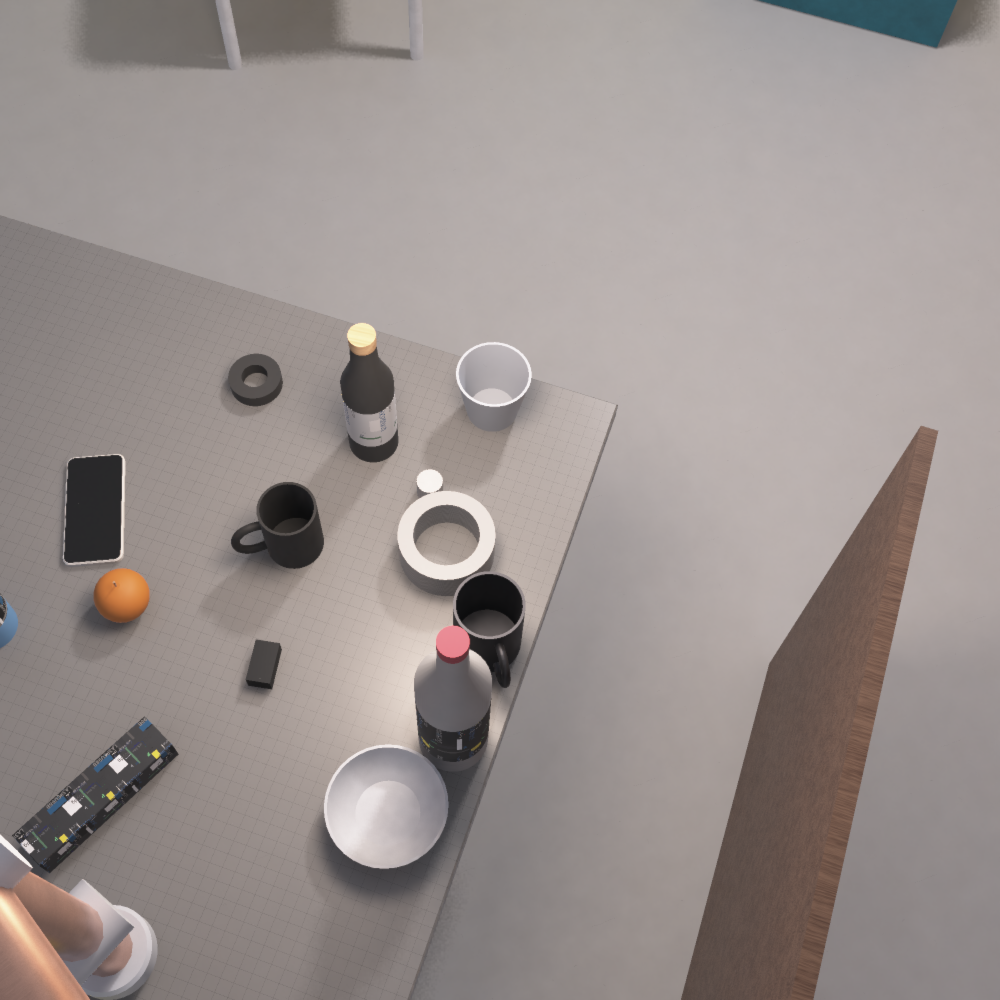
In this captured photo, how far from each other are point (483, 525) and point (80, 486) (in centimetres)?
48.1

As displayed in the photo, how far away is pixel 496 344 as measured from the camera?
157.1 cm

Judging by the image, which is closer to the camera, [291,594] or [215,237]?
[291,594]

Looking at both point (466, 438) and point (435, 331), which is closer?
point (466, 438)

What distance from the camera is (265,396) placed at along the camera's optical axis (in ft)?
5.267

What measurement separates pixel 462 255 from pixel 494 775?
1022mm

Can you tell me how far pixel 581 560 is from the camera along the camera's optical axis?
7.466 ft

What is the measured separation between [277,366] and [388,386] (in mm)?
219

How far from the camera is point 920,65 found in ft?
9.230

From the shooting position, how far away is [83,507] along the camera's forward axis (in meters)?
1.542

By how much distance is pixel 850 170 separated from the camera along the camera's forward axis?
267.9 cm

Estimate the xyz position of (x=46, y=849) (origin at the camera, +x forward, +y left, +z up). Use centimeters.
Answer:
(133.7, 46.0, -35.5)

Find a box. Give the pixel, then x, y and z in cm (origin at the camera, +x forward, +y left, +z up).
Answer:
(95, 795), at (136.2, 41.8, -30.6)

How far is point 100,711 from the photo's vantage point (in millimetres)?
1442

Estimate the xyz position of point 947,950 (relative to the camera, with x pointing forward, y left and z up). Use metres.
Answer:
(2.005, -0.681, -0.685)

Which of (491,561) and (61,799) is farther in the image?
(491,561)

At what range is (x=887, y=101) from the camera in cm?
276.5

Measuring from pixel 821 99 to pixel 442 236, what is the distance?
0.871 meters
